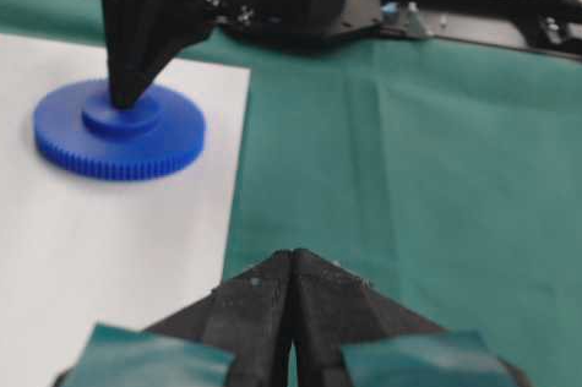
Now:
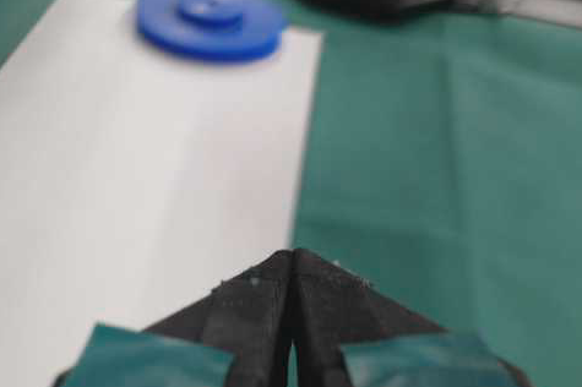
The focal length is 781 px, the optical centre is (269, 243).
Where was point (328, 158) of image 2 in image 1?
[261, 189]
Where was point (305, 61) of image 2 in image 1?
[236, 95]
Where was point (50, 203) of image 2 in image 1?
out of view
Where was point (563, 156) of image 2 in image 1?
[489, 173]
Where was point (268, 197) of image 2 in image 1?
[202, 232]
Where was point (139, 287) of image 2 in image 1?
[74, 330]
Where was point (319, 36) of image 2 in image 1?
[248, 70]
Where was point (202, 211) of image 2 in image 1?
[136, 249]
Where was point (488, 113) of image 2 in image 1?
[416, 135]
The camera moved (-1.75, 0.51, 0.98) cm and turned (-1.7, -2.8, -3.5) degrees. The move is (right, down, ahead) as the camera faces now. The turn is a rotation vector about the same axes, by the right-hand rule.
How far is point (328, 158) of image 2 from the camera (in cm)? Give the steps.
Same point in image 1: (261, 189)
Lens distortion: small
Corrected for the turn = (261, 189) rotated by (1.7, 2.8, 3.5) degrees = (303, 166)
Shift in x = 303 − 328 = -25 px
Pixels from centre = 303 − 269 = 34 px
Depth = (focal length × move right − pixels from centre × move ahead) / shift = (781 × (-1.75) − 34 × 0.98) / (-25) = (-1366.75 − 33.32) / (-25) = -1400.07 / (-25) = 56.0 cm
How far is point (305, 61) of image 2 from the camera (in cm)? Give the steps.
Same point in image 1: (236, 95)
Lens distortion: small
Corrected for the turn = (236, 95) rotated by (1.7, 2.8, 3.5) degrees = (284, 70)
Shift in x = 284 − 305 = -21 px
Pixels from centre = 284 − 269 = 15 px
Depth = (focal length × move right − pixels from centre × move ahead) / shift = (781 × (-1.75) − 15 × 0.98) / (-21) = (-1366.75 − 14.7) / (-21) = -1381.45 / (-21) = 65.8 cm
